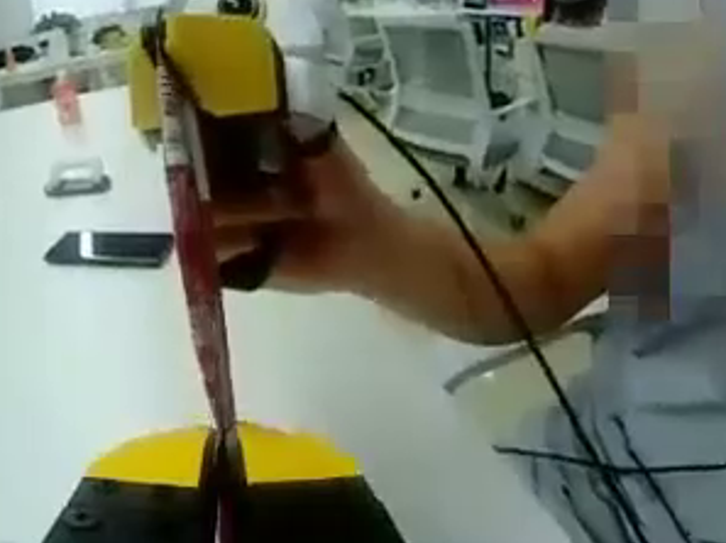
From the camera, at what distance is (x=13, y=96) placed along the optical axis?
99.29 inches

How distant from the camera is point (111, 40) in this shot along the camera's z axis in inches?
116.50

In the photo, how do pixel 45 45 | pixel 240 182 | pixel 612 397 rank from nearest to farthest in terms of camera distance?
pixel 240 182
pixel 612 397
pixel 45 45

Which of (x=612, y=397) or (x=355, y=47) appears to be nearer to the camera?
(x=612, y=397)

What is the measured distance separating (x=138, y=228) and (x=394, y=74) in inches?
62.76

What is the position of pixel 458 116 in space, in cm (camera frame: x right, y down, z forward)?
(36.5, -54.9, 181.3)

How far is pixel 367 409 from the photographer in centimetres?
39.6

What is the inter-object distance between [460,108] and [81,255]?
153.6cm

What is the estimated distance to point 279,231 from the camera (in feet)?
0.826

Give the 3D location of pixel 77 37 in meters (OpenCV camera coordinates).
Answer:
(-1.834, -1.510, 2.732)

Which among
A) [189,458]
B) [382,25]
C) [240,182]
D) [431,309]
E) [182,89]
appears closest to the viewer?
[189,458]

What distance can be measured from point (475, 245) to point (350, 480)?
9.67 inches

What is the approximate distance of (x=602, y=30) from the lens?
1366 millimetres

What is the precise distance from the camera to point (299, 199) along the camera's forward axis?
0.802ft

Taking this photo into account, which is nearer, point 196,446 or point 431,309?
point 196,446

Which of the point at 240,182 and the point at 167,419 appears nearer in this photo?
the point at 240,182

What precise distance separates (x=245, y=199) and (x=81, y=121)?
1.183 m

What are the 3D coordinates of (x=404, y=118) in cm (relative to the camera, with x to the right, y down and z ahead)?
(17.8, -59.8, 199.5)

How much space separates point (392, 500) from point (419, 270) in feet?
0.511

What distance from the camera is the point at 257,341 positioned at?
46.1 centimetres

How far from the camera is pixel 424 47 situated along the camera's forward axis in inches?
69.84

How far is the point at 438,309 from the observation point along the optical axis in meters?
0.330

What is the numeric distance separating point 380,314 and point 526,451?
0.195 m
